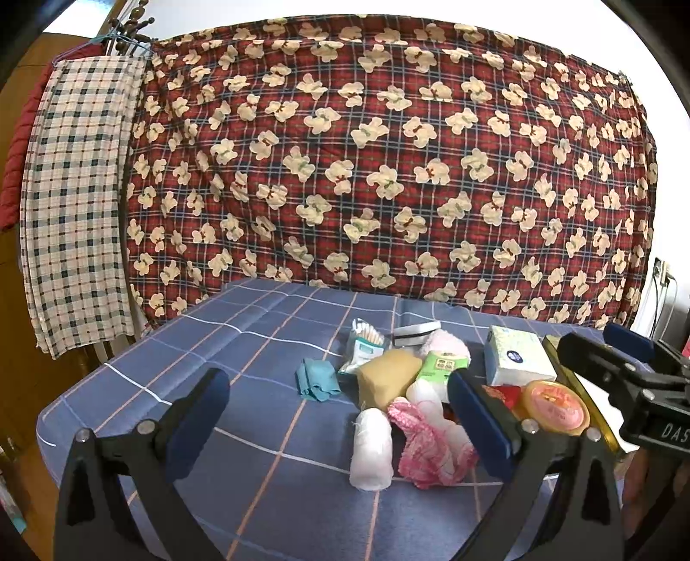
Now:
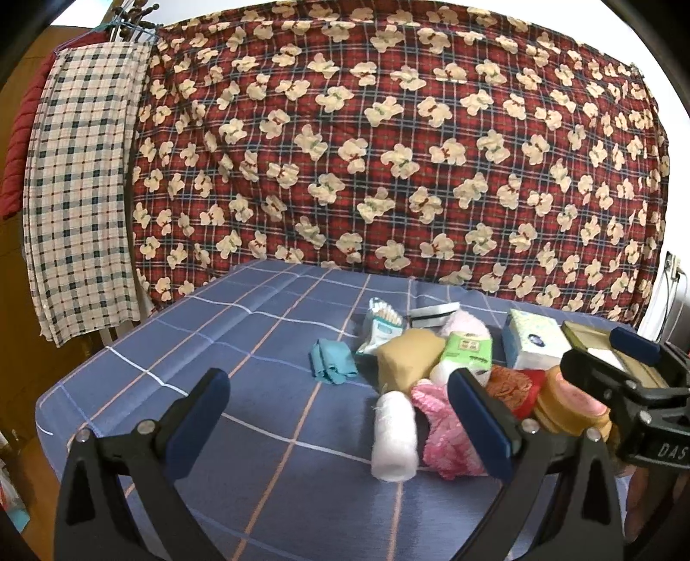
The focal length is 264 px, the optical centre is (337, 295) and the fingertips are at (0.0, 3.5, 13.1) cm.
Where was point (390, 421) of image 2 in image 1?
[367, 435]
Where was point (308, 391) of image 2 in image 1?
[294, 408]
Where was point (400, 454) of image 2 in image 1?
[376, 465]
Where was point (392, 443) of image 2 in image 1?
[369, 456]
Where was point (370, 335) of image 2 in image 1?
[352, 356]
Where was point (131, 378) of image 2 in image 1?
[130, 394]
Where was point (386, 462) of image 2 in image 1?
[363, 473]
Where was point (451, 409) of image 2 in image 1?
[424, 424]
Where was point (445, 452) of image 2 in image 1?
[419, 464]
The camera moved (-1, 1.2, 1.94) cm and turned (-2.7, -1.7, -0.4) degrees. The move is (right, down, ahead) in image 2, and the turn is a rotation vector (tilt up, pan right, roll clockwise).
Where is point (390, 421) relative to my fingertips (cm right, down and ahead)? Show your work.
In image 1: (367, 435)
Lens distortion: too large to triangulate
Estimated depth ≈ 17.8 cm
Right of the camera ≈ 3.9 cm
Down from the camera ≈ 9.4 cm
Offset = (right, down, depth) - fingertips = (3.9, 9.4, 17.8) - (0.0, 3.5, 13.1) = (3.9, 5.9, 4.7) cm
Between the fingers? no
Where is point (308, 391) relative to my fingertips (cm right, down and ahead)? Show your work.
In image 1: (294, 408)
Lens distortion: small
Corrected for the turn = (294, 408) rotated by (2.7, 1.7, 0.4) degrees = (302, 393)
Parallax in x = 302 - 308 = -6 px, too small to triangulate
Estimated depth ≈ 24.0 cm
Right of the camera ≈ -2.8 cm
Down from the camera ≈ 9.2 cm
Offset = (right, down, depth) - fingertips = (-2.8, 9.2, 24.0) - (0.0, 3.5, 13.1) = (-2.8, 5.7, 10.9) cm
Between the fingers? no
